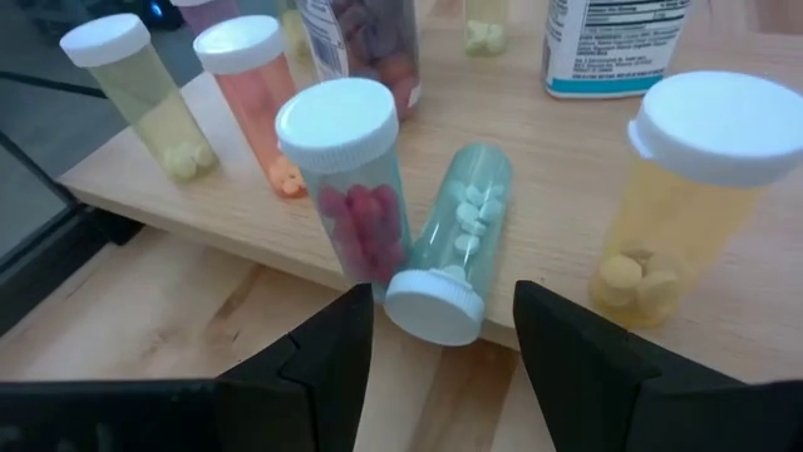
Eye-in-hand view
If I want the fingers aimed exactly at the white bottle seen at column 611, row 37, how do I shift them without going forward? Right 7.0 cm, up 7.3 cm.
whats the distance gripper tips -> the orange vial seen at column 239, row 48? 9.2 cm.
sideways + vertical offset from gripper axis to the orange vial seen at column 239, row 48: Left 5.8 cm, up 6.5 cm.
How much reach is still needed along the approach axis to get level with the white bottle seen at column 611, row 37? 7.8 cm.
